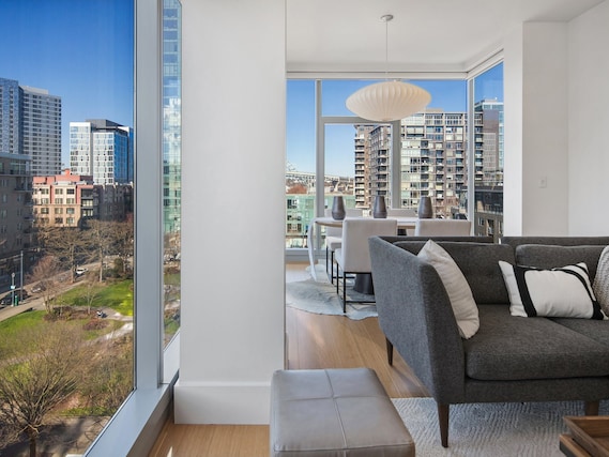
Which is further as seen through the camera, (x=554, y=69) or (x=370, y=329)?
(x=554, y=69)

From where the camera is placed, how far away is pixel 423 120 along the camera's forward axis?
6.50 meters

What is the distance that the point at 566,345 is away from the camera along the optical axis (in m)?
1.82

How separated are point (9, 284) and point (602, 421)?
1601 mm

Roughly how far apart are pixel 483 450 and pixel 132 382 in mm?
1558

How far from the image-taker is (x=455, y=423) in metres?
1.98

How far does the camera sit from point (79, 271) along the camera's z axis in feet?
4.25

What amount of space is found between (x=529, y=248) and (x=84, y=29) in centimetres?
250

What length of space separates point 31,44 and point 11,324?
65 cm

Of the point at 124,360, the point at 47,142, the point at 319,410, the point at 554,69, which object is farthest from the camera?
the point at 554,69

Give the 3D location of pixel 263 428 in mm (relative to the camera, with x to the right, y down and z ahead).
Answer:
(-188, 919, 1898)

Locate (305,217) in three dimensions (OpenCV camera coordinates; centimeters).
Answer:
(1, -17, 655)

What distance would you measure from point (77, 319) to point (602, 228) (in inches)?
182

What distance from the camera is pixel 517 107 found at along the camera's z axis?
15.5 feet

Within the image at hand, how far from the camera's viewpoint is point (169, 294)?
82.1 inches

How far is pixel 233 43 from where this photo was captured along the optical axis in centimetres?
189

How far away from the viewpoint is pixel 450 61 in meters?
6.01

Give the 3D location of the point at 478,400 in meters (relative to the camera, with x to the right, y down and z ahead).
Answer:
(0.73, 0.73, 1.77)

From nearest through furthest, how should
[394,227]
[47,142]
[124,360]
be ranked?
[47,142]
[124,360]
[394,227]

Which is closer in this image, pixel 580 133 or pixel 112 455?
pixel 112 455

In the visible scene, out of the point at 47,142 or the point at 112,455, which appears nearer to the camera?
the point at 47,142

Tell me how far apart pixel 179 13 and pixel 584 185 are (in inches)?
167

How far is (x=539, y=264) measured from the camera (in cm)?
245
